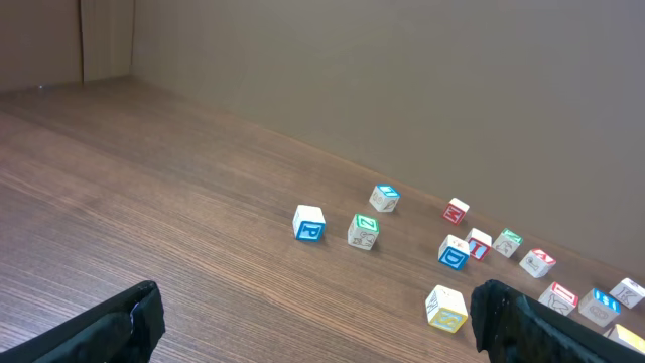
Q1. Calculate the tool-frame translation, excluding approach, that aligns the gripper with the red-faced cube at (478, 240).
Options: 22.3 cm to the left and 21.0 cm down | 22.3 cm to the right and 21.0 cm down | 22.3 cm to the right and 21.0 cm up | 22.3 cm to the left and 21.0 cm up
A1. 22.3 cm to the right and 21.0 cm down

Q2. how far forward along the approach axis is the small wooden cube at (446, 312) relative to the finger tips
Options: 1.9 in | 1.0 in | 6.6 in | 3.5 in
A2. 6.6 in

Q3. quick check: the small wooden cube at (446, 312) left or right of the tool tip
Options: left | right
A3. right

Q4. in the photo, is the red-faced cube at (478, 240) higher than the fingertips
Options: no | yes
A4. yes

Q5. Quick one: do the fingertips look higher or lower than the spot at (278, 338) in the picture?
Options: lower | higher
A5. higher

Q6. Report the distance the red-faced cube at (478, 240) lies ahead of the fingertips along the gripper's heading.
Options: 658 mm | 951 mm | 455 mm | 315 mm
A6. 315 mm

